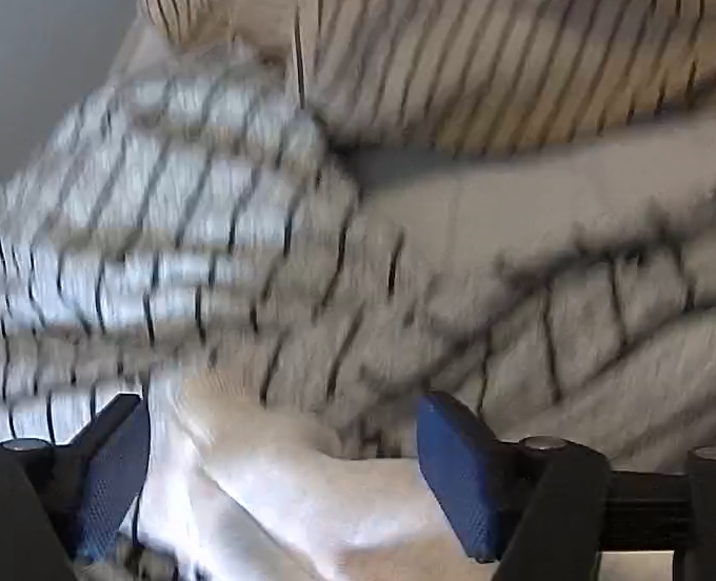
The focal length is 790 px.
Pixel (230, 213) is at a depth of 14.7 inches.
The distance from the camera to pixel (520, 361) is 10.6 inches.
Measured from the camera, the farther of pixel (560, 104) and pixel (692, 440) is pixel (560, 104).
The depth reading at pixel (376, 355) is 11.2 inches.
